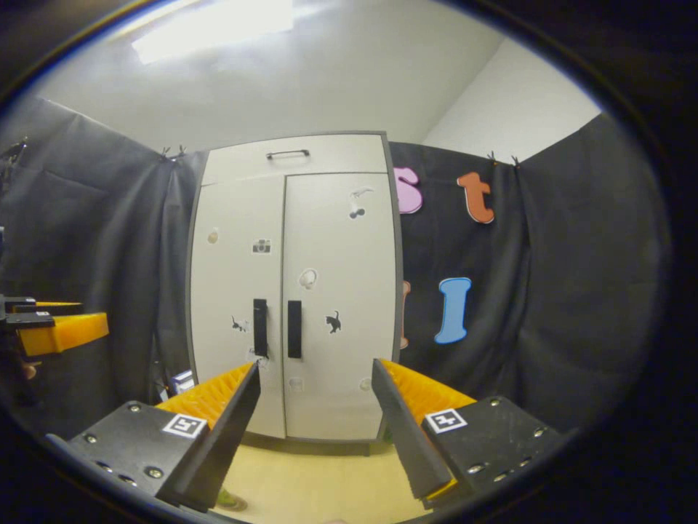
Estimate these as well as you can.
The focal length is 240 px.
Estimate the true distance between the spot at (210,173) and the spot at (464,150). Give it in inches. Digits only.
72.4
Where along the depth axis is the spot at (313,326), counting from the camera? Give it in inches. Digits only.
18.9
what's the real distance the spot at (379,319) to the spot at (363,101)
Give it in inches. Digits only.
86.1
